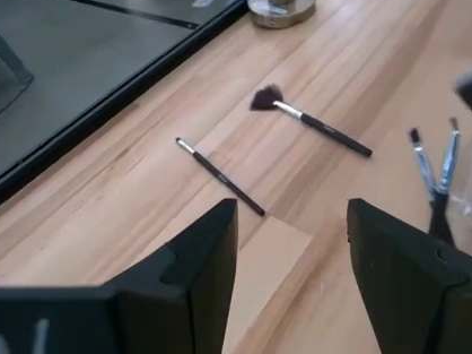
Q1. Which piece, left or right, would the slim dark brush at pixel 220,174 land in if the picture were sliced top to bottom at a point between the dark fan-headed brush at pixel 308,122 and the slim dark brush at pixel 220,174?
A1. Left.

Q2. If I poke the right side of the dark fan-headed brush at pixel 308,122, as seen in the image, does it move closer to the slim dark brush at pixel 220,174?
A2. Yes.

